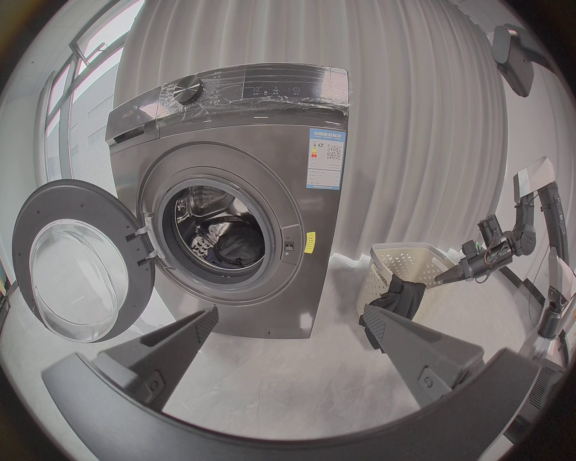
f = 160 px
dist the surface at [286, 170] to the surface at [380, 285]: 50.1 centimetres
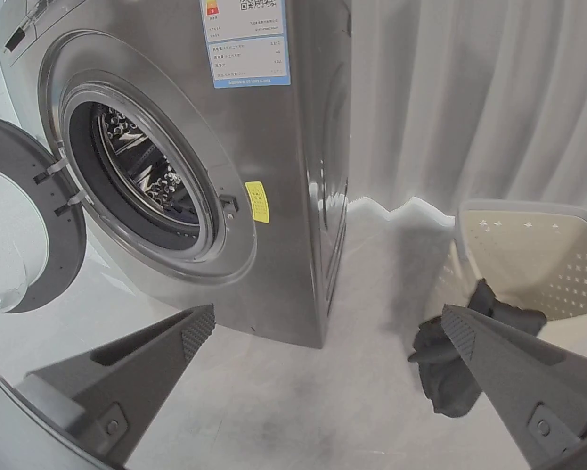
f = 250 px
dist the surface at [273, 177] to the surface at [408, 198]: 81.1 centimetres
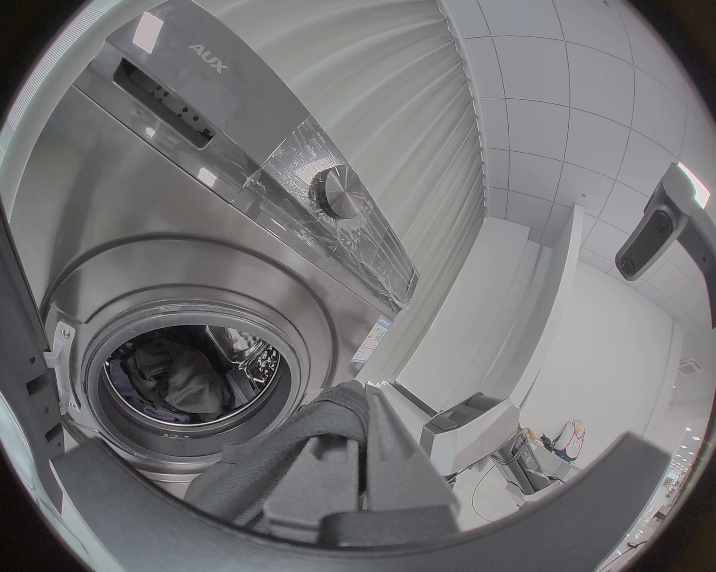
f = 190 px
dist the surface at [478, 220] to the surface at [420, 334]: 175.6 centimetres
